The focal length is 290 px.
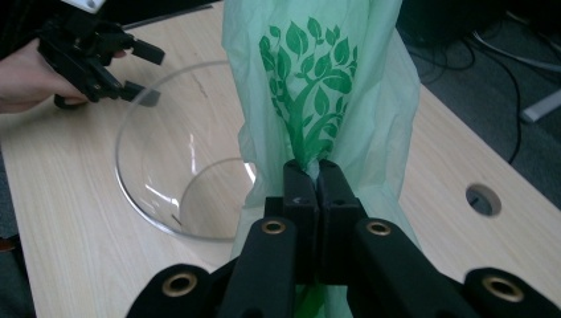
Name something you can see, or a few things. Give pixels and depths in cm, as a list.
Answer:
- printed tree (311, 100): 10.7 cm

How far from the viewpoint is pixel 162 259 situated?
12.51 inches

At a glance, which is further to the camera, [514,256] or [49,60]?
[514,256]

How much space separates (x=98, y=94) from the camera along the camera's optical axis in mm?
322

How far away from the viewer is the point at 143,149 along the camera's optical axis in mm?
384

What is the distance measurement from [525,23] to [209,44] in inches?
88.42

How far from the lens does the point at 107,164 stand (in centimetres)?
36.8

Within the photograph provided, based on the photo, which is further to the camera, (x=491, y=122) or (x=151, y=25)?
(x=491, y=122)

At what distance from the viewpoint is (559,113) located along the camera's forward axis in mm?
1478

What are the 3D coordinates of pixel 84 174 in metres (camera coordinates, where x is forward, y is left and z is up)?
(0.359, 0.246, -0.019)

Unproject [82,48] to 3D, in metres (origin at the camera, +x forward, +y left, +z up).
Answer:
(0.321, 0.222, 0.124)

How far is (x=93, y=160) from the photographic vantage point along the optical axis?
0.37m

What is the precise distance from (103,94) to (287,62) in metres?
0.30

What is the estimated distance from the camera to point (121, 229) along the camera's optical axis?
1.080 feet

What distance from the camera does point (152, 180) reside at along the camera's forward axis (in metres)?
0.36

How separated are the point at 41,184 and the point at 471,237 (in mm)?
539

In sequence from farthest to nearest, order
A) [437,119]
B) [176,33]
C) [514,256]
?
[176,33] > [437,119] > [514,256]

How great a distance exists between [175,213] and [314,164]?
11.01 inches
